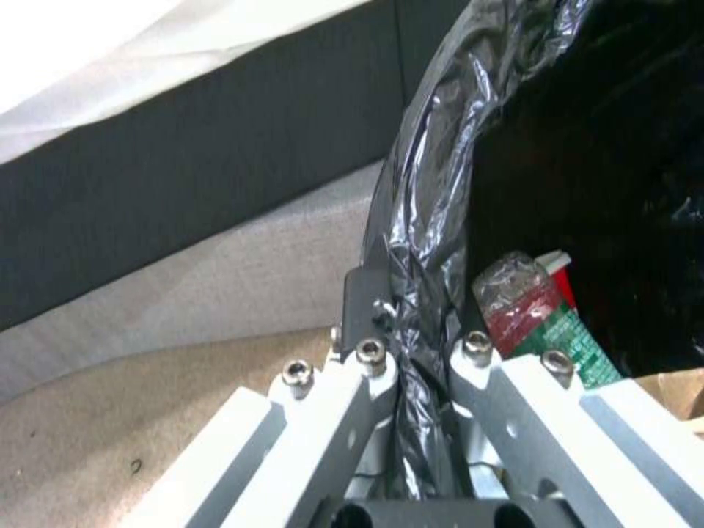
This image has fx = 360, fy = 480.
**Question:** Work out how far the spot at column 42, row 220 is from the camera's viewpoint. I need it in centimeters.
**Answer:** 30.8 centimeters.

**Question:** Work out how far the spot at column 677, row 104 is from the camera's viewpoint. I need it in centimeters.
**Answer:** 17.3 centimeters.

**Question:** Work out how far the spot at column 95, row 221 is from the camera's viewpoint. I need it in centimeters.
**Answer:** 32.6 centimeters.

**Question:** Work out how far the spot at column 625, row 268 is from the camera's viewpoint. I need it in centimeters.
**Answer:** 23.3 centimeters.

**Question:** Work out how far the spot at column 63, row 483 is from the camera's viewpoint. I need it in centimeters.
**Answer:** 48.9 centimeters.

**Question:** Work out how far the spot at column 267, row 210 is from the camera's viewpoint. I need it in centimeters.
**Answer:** 38.9 centimeters.

